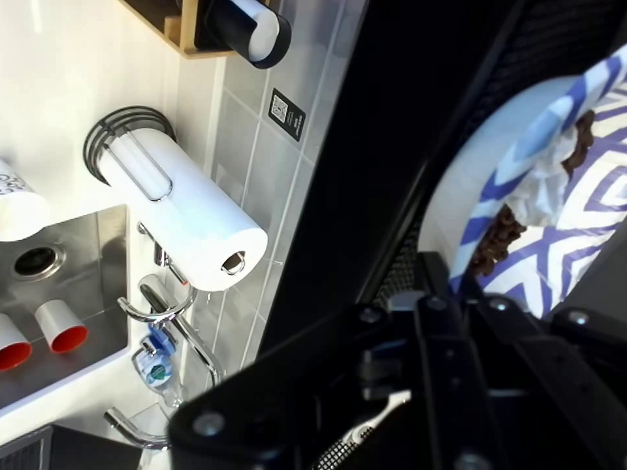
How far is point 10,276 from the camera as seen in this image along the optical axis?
1.19m

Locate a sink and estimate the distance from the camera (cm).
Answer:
(38,340), 133.8 cm

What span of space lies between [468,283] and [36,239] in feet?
4.03

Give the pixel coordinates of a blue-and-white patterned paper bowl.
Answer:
[616,186]

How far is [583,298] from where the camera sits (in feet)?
1.58

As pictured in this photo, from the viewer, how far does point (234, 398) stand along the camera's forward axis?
9.3cm

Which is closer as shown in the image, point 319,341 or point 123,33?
point 319,341

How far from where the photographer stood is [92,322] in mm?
1438

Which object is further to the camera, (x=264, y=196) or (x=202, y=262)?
(x=264, y=196)

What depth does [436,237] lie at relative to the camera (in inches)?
6.26

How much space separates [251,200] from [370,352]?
2.606 feet

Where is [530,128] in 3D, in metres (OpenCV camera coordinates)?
(0.063, -0.031, 0.134)

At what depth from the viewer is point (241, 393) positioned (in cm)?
9.4

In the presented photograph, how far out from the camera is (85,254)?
1290 millimetres

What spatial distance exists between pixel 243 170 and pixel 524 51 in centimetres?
75.9

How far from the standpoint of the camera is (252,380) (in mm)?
98

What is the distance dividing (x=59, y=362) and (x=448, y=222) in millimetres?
1417

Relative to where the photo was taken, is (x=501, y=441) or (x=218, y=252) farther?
(x=218, y=252)

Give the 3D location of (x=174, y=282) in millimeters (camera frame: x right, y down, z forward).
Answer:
(-322, 111, 1148)
